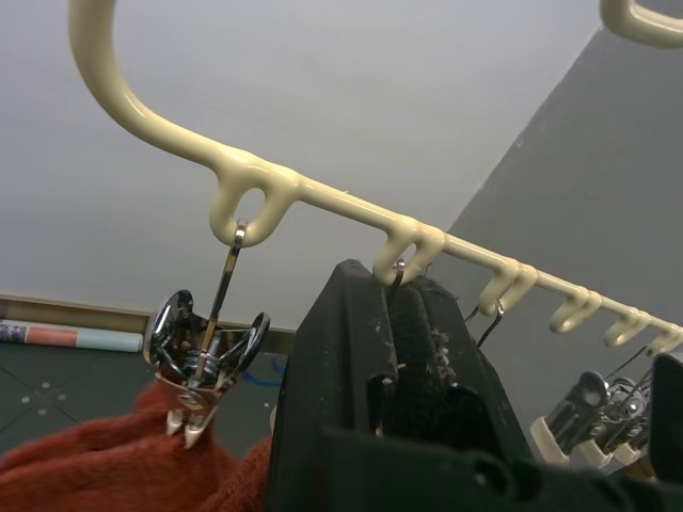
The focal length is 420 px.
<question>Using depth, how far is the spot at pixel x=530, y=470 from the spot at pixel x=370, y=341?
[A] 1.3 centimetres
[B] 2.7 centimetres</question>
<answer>B</answer>
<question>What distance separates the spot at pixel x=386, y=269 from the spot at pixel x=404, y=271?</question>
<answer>0.4 centimetres</answer>
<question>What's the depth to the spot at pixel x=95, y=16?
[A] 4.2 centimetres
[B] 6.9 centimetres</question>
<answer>B</answer>
